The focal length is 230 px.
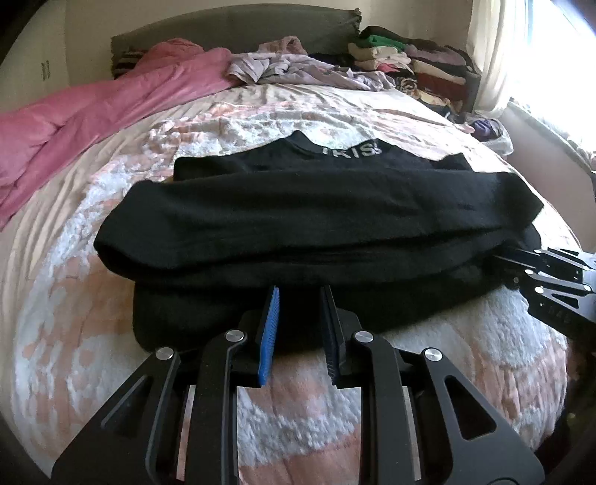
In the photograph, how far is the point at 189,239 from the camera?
0.120 m

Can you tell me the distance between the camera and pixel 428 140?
400 millimetres

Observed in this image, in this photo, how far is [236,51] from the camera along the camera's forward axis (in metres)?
1.222

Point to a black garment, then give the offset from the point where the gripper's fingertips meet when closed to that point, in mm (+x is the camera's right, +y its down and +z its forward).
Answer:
(317,224), offset (12, -43, 3)

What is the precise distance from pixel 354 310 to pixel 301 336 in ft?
0.114

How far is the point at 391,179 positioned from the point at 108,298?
0.787ft

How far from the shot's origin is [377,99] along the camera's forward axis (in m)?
0.666

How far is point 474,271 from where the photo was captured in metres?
0.146

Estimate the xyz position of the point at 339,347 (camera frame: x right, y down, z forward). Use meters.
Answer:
(0.014, 0.038, 0.072)

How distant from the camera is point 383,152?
29.3 centimetres

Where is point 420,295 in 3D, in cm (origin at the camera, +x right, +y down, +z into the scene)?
(8.1, 3.8, 13.3)

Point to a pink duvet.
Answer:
(112, 108)

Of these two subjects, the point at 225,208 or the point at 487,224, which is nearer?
the point at 225,208

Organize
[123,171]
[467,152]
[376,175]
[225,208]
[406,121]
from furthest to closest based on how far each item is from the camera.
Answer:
[406,121] → [467,152] → [123,171] → [376,175] → [225,208]

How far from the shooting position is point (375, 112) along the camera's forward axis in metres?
0.526

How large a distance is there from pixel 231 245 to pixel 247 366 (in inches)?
2.80

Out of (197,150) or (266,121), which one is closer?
(197,150)

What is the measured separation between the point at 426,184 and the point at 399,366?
14.5cm

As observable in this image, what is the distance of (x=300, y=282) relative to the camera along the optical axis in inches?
4.78
